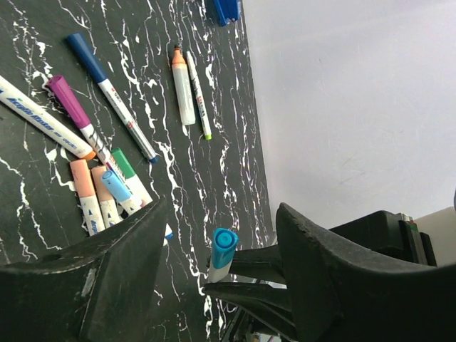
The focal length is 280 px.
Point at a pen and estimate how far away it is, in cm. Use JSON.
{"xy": [76, 39], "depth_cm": 22.3}
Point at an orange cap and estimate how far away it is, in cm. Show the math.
Pixel: (80, 169)
Edges: (77, 160), (87, 196)
Apparent size = √((87 - 77)² + (196 - 160)²) = 37 px
Actual size ≈ 2.9 cm
Depth = focal length × actual size / apparent size = 280 × 2.9 / 37 = 21.9 cm
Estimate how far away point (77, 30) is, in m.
0.236
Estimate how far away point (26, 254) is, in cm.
18.9
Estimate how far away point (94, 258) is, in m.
0.075
